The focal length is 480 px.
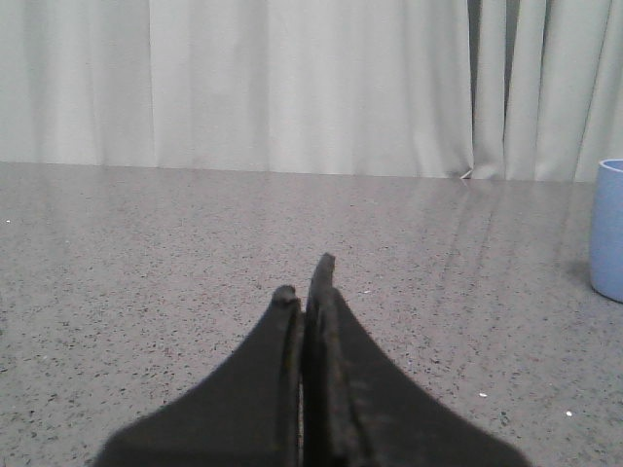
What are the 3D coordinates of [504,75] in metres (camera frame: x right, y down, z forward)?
(0.304, -0.216, 0.759)

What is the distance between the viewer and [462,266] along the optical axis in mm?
446

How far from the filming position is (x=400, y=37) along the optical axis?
727 mm

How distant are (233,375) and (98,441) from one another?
0.190 meters

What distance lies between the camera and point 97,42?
0.711m

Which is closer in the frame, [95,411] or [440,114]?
[95,411]

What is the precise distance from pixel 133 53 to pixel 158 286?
471 millimetres

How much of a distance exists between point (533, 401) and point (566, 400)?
0.062ft

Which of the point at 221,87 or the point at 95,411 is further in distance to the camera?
the point at 221,87

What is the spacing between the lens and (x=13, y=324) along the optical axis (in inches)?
12.51

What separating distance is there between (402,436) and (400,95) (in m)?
0.739

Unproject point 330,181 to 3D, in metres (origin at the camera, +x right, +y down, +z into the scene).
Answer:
(0.028, -0.048, 0.745)

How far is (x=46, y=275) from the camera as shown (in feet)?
1.281

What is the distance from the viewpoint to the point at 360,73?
2.438ft

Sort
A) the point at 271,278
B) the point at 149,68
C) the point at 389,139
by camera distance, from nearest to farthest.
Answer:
the point at 271,278, the point at 149,68, the point at 389,139

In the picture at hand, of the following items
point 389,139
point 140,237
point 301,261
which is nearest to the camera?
point 301,261

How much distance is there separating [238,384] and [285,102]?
2.331ft

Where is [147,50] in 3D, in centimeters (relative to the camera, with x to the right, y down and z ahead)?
(-24.5, -24.1, 71.6)

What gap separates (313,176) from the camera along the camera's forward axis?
77.7 cm

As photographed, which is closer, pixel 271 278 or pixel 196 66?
pixel 271 278

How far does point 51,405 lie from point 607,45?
854mm

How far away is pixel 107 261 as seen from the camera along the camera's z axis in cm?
42.3

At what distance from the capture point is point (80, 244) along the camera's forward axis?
0.458 metres
